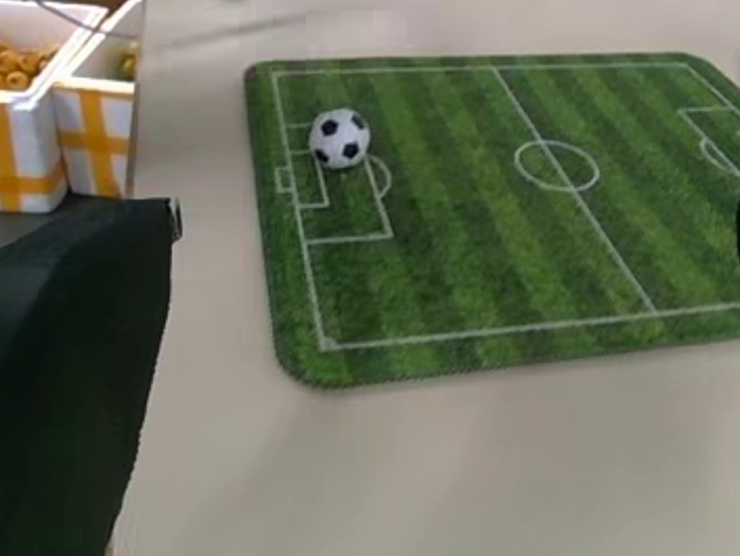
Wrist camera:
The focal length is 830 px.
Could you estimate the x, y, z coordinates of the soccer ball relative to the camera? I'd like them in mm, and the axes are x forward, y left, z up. 311, 33, 15
